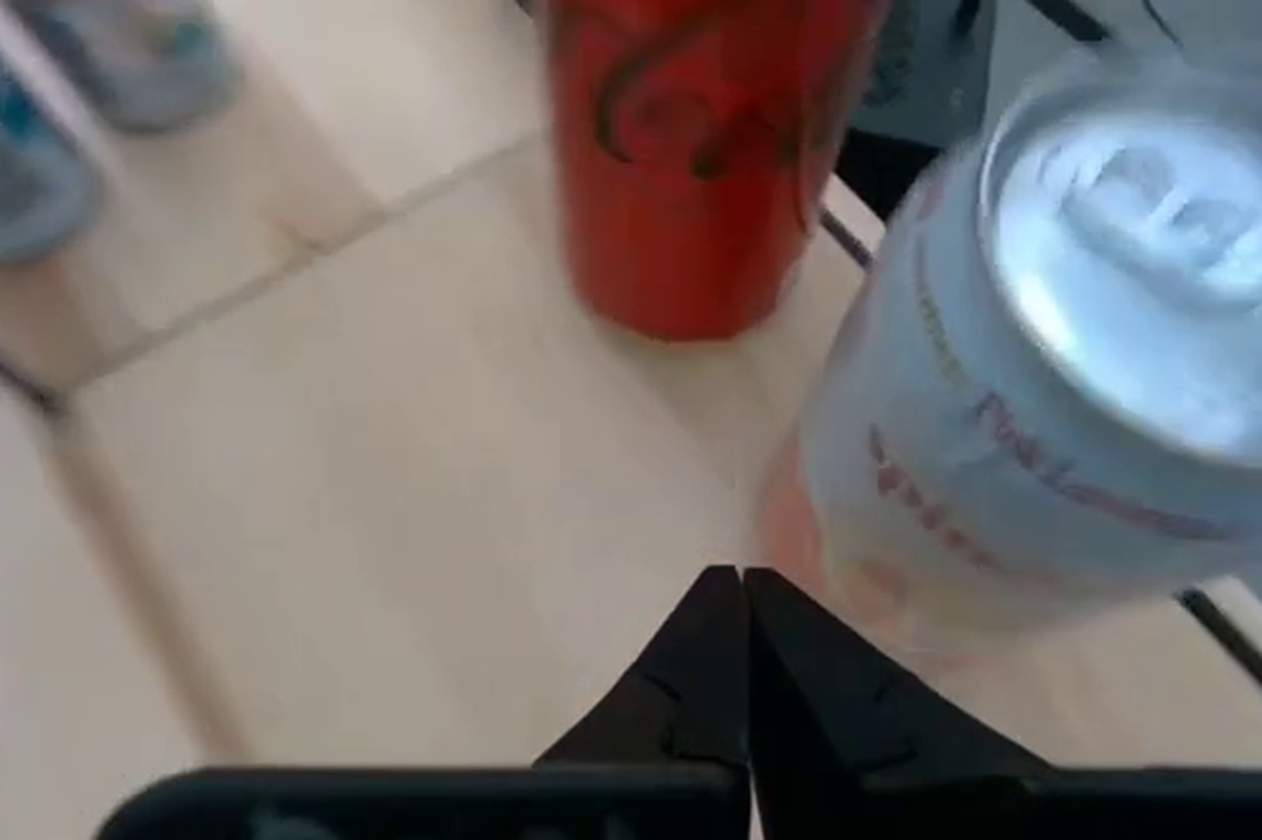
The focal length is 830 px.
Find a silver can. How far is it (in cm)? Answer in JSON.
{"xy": [1148, 355], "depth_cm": 8.4}
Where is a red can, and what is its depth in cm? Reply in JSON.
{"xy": [708, 87], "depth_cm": 13.5}
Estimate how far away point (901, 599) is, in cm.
14.0
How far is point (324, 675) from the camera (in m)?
0.185
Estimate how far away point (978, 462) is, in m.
0.098
